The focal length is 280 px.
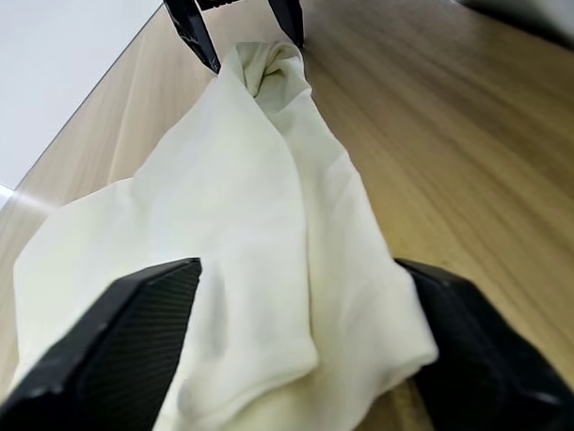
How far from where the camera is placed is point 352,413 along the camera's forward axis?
0.07 metres

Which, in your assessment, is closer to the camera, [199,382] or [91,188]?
[199,382]

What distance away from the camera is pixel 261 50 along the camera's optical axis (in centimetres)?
19.6

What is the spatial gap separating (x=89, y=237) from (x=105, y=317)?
0.19 metres

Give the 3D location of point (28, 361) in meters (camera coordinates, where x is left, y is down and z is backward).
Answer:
(0.151, 0.085, -0.160)

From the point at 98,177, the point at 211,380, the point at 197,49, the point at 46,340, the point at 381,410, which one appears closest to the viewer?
the point at 381,410

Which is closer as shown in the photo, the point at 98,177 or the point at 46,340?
the point at 46,340

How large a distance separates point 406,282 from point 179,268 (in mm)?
64

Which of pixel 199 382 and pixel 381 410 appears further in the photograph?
pixel 199 382

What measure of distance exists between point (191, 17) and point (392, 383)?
0.25m

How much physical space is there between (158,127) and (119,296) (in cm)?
26.5

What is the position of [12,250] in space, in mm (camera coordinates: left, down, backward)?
(310, 40, -321)

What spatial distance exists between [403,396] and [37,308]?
0.783 feet

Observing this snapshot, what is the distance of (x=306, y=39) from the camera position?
200 mm

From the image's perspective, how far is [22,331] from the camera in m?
0.19

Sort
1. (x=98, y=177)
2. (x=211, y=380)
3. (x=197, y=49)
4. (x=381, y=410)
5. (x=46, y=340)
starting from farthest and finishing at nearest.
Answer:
1. (x=98, y=177)
2. (x=197, y=49)
3. (x=46, y=340)
4. (x=211, y=380)
5. (x=381, y=410)

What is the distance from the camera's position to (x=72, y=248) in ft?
0.70

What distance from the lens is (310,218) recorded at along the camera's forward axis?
0.11m

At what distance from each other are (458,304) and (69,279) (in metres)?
0.23

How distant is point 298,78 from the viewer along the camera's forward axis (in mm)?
174

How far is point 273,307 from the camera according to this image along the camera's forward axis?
0.09m

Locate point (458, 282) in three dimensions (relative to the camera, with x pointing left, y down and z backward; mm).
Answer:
(-40, 16, -65)

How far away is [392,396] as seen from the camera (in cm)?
6.8
